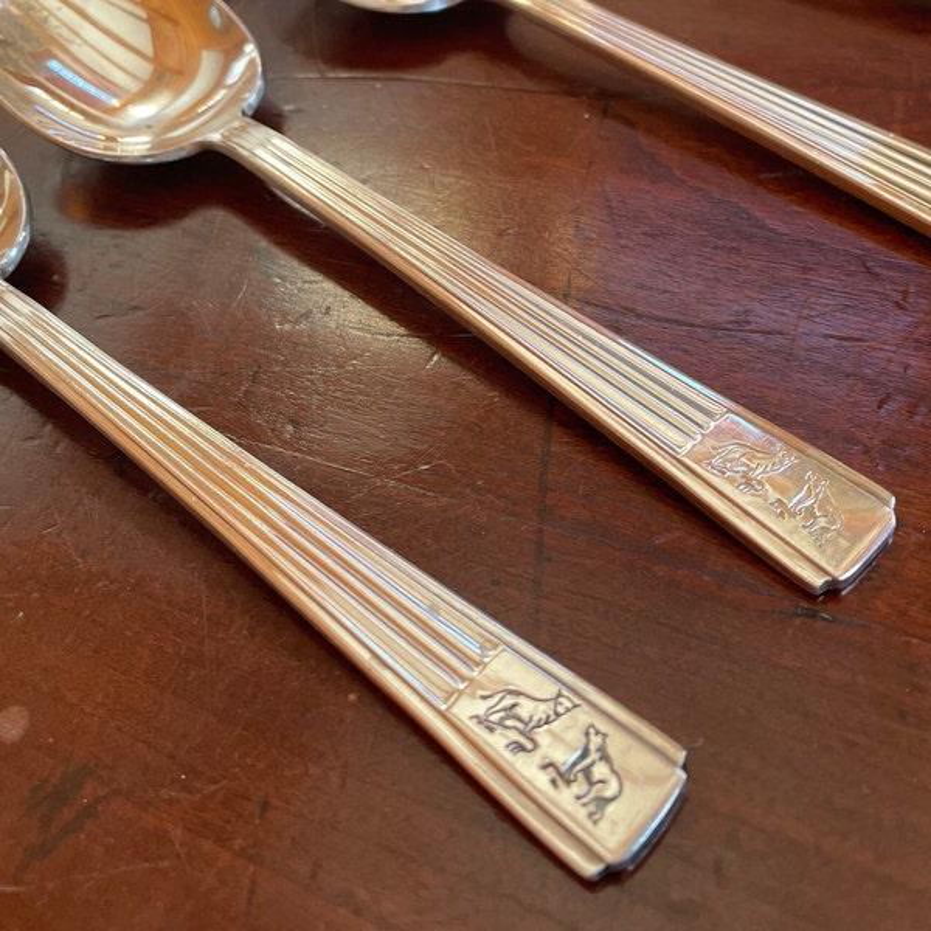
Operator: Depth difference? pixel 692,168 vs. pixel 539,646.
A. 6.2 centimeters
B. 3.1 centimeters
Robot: B. 3.1 centimeters
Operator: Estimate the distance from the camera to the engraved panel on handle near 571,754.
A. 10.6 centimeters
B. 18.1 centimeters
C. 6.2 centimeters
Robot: A. 10.6 centimeters
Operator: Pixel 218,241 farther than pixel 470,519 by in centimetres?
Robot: 2.5 centimeters
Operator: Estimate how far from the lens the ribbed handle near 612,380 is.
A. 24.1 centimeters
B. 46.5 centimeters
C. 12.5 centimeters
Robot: C. 12.5 centimeters
